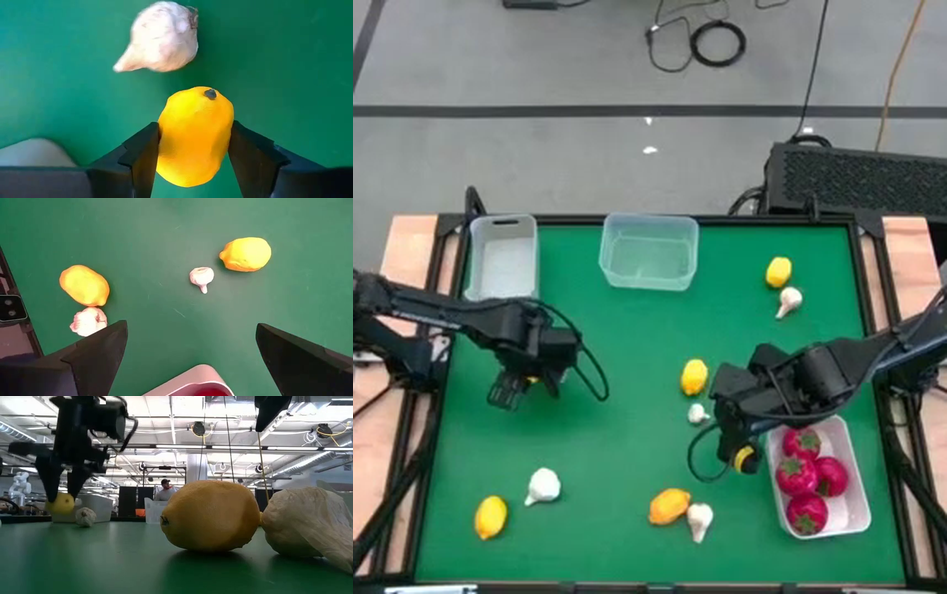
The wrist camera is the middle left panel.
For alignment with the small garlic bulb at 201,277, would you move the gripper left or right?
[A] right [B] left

A

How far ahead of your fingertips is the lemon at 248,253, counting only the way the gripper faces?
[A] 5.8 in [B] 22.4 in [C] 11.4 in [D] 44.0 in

A

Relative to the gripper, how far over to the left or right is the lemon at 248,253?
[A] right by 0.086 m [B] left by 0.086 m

A

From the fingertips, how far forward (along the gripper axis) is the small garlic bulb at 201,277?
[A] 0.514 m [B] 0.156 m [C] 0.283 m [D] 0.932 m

B

